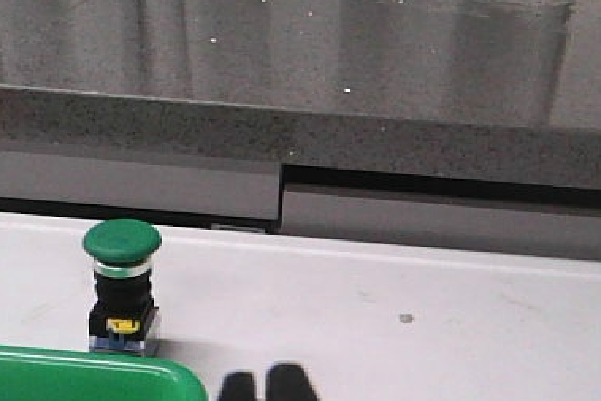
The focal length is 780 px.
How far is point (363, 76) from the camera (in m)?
0.582
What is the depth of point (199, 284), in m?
0.493
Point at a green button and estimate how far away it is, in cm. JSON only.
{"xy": [119, 241], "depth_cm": 38.3}
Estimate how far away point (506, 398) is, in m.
0.407
